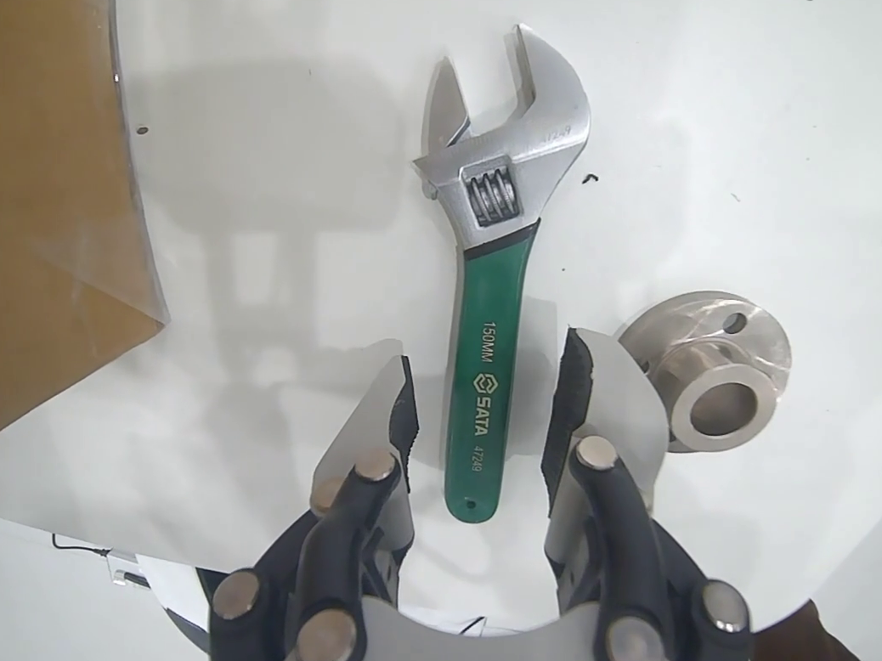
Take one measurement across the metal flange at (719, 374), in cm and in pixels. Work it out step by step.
True span ≈ 4.7 cm
Endpoints: (683, 295), (749, 439)
Span in the image = √((749 - 683)² + (439 - 295)²) = 158 px
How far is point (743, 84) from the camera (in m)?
0.095
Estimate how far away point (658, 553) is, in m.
0.070
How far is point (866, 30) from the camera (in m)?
0.087
